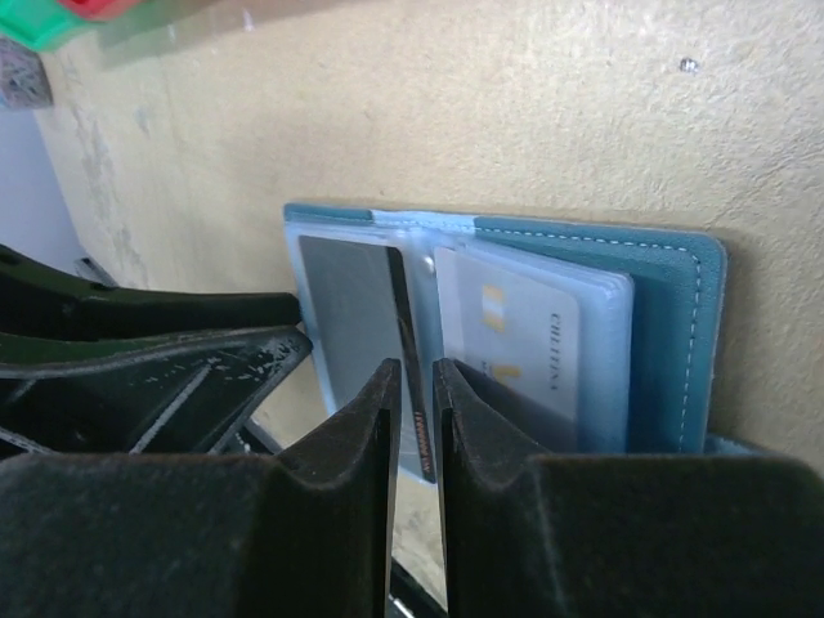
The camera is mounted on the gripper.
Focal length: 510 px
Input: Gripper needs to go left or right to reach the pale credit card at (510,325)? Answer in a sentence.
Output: Horizontally, the pale credit card at (510,325) is offset from the gripper to the right.
